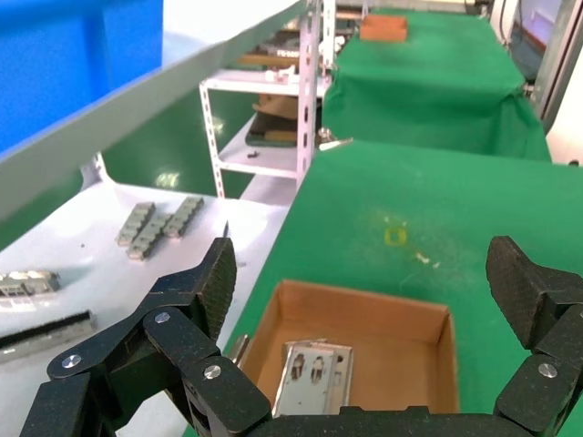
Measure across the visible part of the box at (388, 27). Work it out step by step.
Actual size: about 17.6 cm
Edge pixels: (361, 26), (406, 29)
Size in pixels = sqrt((406 - 361)^2 + (29 - 26)^2) = 45 px
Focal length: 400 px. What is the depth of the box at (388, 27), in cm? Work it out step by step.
Depth = focal length * actual size / size in pixels = 400 * 17.6 / 45 = 156.4 cm
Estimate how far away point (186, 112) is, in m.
2.715
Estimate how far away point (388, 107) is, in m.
1.266
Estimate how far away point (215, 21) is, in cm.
35.3
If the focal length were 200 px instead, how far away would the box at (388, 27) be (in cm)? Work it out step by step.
Depth = focal length * actual size / size in pixels = 200 * 17.6 / 45 = 78.2 cm
